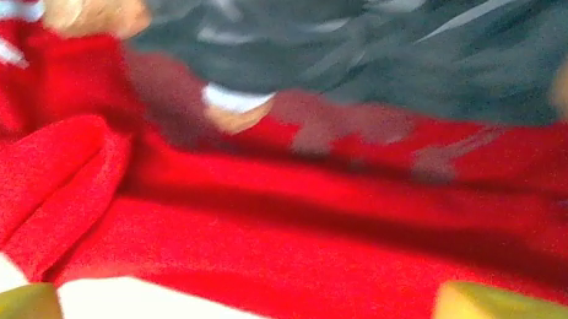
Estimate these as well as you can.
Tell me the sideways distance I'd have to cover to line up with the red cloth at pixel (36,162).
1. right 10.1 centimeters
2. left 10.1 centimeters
2
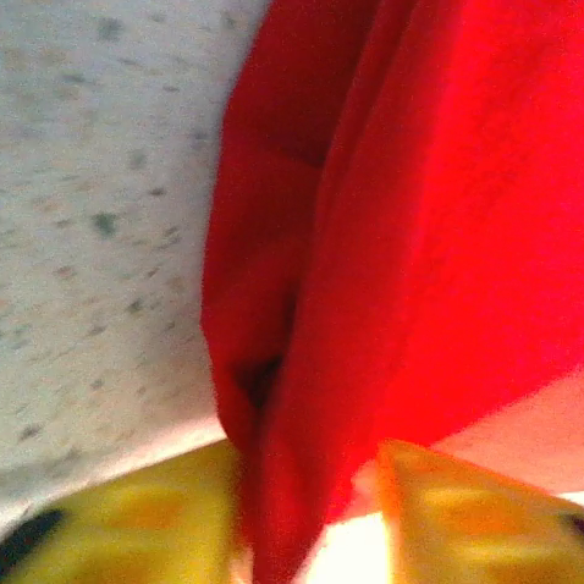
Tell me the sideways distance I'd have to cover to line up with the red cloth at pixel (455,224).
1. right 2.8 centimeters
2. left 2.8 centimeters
1
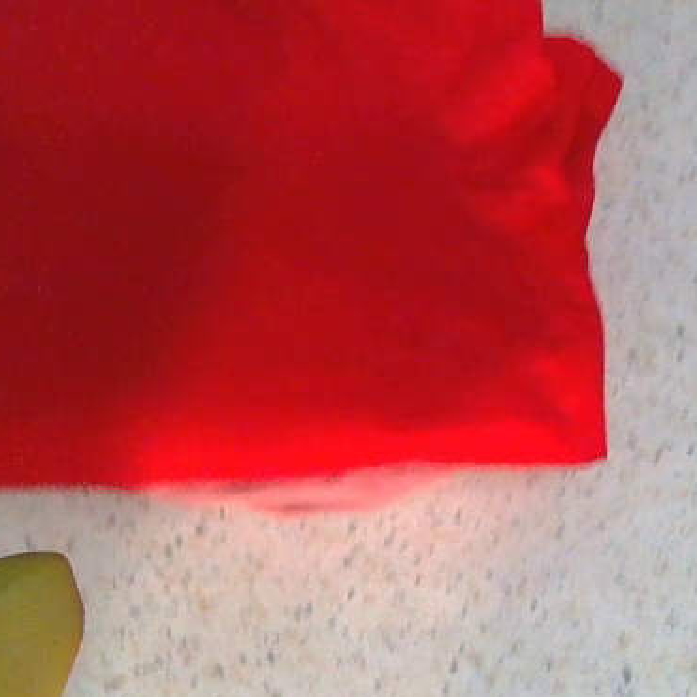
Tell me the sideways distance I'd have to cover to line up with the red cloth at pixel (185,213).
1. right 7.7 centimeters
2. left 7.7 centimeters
2
